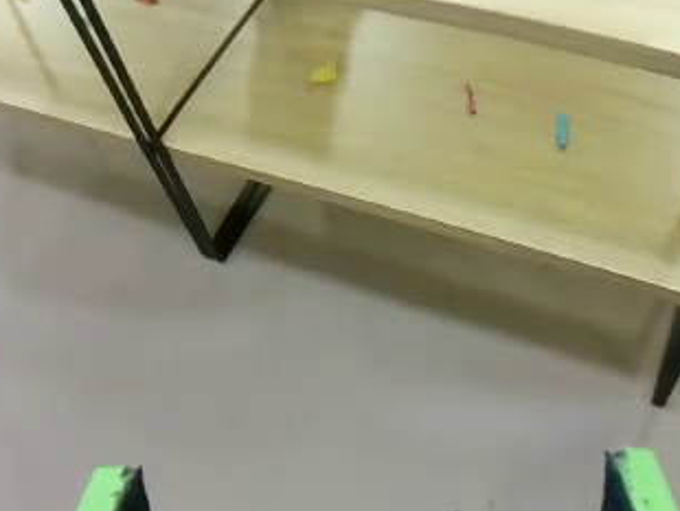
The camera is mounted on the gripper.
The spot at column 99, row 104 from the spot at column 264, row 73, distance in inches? Around 5.3 inches, point to point.
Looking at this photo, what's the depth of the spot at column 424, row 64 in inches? Its depth is about 22.8 inches.
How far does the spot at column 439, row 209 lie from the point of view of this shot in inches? It's 19.7 inches away.
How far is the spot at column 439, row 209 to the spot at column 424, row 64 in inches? Around 5.4 inches, point to point.
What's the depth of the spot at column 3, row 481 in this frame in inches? That's 24.0 inches.
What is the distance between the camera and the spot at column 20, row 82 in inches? I'd say 25.4 inches.
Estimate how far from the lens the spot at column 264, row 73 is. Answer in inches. Maybe 23.5 inches.
